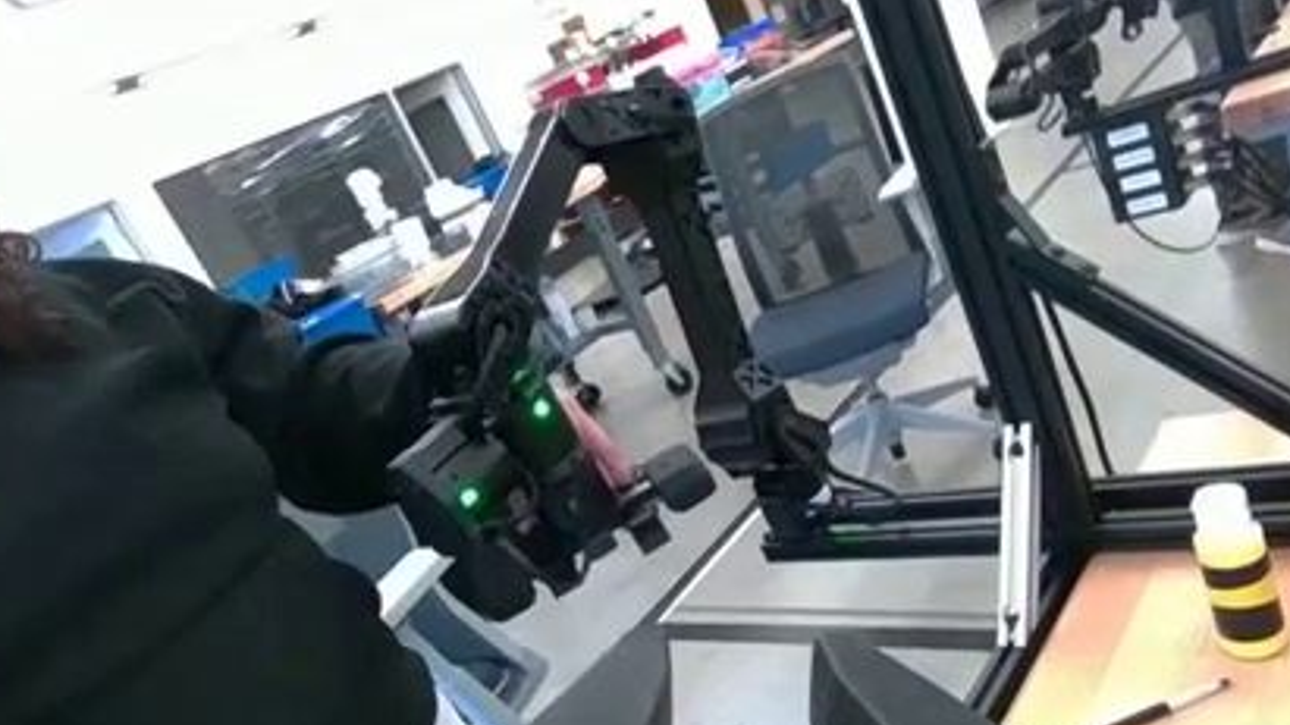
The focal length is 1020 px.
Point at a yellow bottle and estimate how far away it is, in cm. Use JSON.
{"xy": [1235, 557], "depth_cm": 54.2}
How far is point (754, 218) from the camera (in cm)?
305.8
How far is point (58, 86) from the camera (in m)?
4.017
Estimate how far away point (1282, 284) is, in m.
2.797
